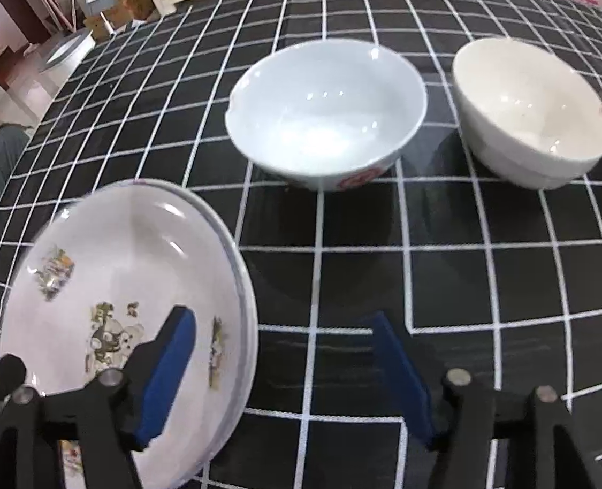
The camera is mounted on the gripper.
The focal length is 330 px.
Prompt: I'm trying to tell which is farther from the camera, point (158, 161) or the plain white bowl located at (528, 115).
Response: point (158, 161)

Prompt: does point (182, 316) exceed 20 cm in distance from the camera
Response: no

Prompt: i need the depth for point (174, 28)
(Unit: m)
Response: 0.36 m

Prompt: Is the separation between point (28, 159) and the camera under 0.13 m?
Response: no

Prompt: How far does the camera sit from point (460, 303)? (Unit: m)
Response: 0.16 m

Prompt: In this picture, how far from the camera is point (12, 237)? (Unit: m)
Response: 0.25 m

